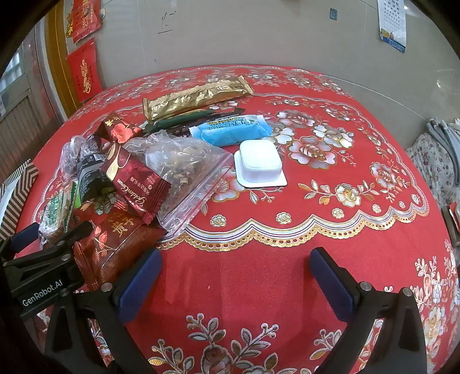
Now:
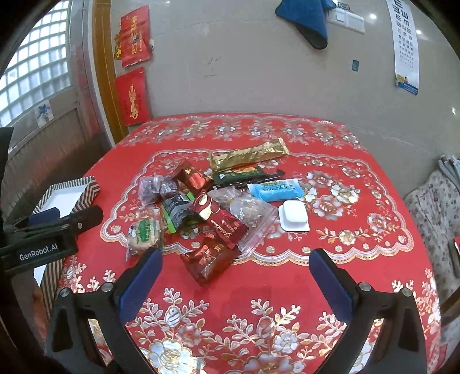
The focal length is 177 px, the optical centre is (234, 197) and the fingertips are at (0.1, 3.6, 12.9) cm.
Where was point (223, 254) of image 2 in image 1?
[134, 236]
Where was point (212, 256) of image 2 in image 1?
[107, 246]
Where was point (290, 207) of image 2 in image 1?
[251, 149]
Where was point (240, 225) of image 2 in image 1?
[157, 182]
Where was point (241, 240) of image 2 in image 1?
[163, 207]
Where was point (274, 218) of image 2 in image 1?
[226, 169]
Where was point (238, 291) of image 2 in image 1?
[164, 301]
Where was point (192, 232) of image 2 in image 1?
[108, 203]
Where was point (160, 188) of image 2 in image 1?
[79, 151]
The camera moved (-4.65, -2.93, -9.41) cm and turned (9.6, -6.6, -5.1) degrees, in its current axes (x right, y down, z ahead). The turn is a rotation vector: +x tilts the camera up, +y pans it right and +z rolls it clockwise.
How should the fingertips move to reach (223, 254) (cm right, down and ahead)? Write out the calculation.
In image 1: (134, 236)
Lens distortion: too large to triangulate
Depth by eye ≈ 19.3 cm
Right of the camera ≈ -1.2 cm
Down from the camera ≈ 6.4 cm
Offset = (right, down, depth) − fingertips = (-1.2, 6.4, 19.3) − (0.1, 3.6, 12.9) = (-1.3, 2.8, 6.4) cm
Between the fingers? no
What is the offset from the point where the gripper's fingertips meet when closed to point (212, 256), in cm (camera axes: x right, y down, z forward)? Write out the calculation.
In image 1: (107, 246)
Lens distortion: too large to triangulate
Depth by eye ≈ 18.0 cm
Right of the camera ≈ -2.3 cm
Down from the camera ≈ 6.2 cm
Offset = (right, down, depth) − fingertips = (-2.3, 6.2, 18.0) − (0.1, 3.6, 12.9) = (-2.4, 2.6, 5.1) cm
Between the fingers? no
